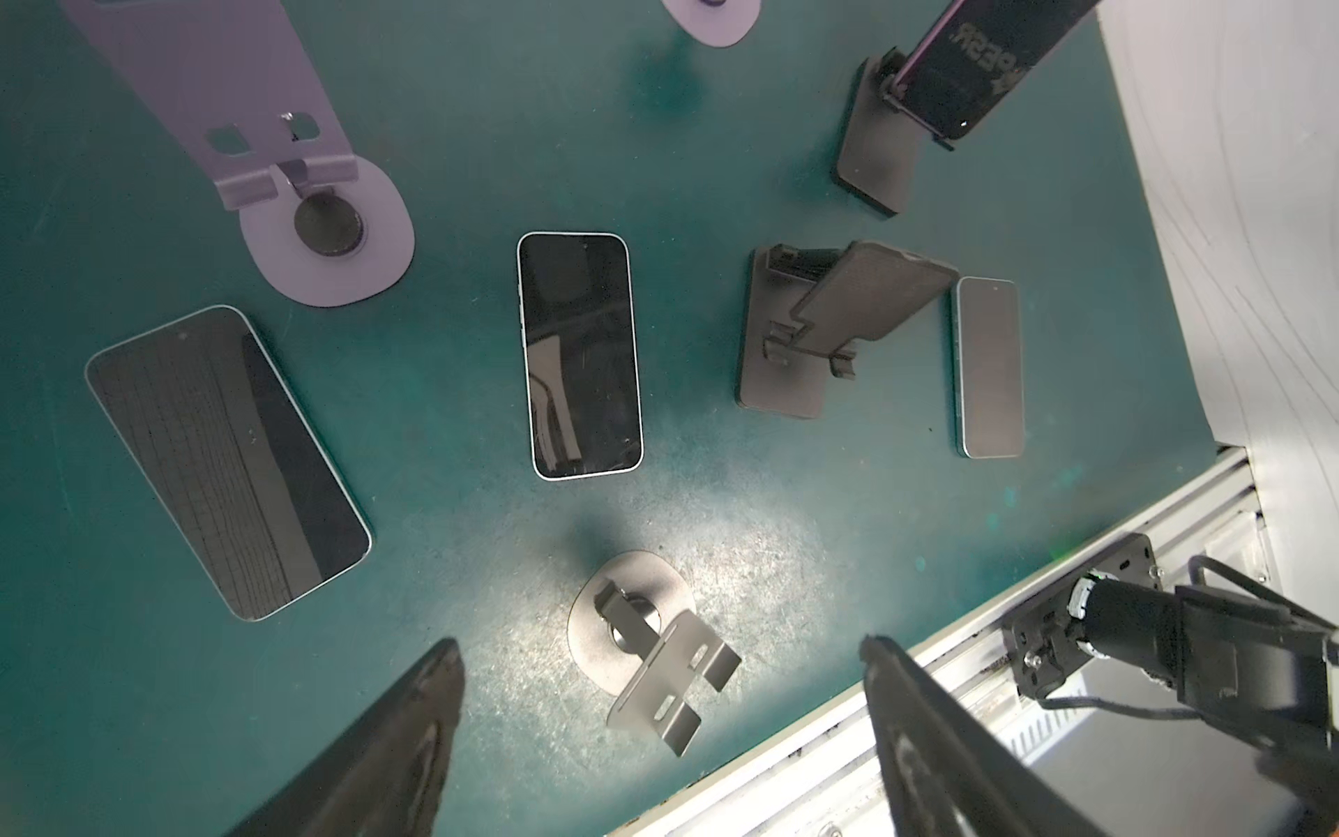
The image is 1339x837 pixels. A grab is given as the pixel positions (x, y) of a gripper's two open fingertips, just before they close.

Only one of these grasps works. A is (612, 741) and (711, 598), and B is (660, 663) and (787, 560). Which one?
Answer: A

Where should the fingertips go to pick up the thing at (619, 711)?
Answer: [[621, 743], [716, 605]]

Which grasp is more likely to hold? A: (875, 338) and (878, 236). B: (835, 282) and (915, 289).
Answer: A

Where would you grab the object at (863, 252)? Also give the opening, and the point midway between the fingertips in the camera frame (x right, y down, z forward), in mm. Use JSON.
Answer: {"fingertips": [[870, 344], [902, 239]], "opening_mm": 65, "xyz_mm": [131, -60, 275]}

